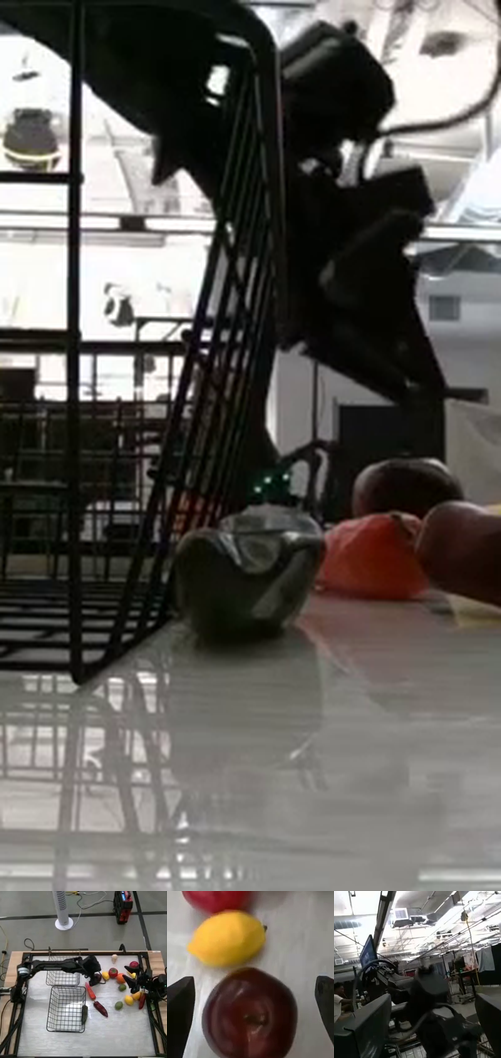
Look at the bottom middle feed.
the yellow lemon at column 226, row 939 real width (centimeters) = 6.0
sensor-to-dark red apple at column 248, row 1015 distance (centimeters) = 14.2
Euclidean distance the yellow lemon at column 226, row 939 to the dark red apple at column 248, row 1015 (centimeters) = 7.4
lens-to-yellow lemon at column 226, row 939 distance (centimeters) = 19.6
